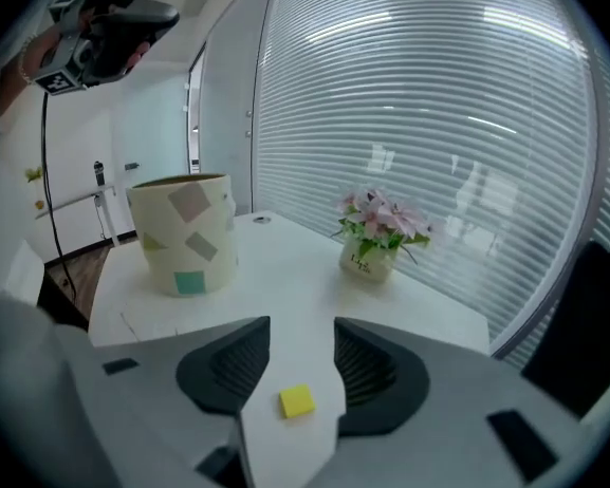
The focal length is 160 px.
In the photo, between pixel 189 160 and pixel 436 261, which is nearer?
pixel 436 261

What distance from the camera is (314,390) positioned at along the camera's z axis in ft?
0.47

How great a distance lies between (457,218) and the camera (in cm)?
25.4

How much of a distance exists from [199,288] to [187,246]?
8.3 cm

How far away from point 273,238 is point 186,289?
26.8 cm

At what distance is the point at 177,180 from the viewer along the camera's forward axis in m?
0.27

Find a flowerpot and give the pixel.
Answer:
(374,241)

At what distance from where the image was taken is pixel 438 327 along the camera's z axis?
0.698ft

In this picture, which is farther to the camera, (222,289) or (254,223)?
(254,223)

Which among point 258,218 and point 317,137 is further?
point 258,218

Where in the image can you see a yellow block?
(298, 401)

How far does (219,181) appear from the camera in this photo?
0.689ft

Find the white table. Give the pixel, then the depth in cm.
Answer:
(291, 273), 32.7 cm

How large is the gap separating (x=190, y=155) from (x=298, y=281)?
8.365 ft

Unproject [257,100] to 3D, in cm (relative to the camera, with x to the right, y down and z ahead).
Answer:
(-21.3, -62.8, 54.6)

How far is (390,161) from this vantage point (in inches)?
12.67

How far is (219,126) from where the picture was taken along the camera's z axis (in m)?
0.84

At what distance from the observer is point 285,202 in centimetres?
61.7

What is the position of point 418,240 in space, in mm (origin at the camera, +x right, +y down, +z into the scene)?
(206, -6, 254)

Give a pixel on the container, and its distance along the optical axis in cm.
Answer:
[183, 235], 19.3 cm

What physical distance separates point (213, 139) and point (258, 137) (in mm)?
658
